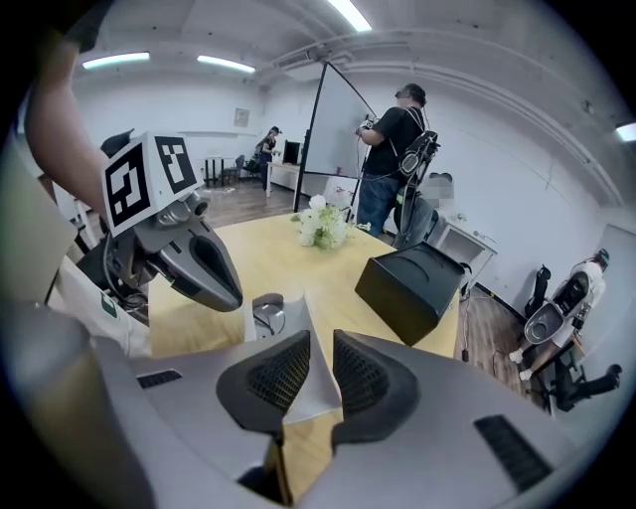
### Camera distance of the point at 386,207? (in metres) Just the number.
1.284

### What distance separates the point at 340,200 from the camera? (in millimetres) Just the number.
2878

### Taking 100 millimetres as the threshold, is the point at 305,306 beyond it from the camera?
Yes

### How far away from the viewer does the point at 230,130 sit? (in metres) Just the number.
3.323

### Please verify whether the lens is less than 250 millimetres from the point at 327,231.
No

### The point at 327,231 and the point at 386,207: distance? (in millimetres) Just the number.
1138

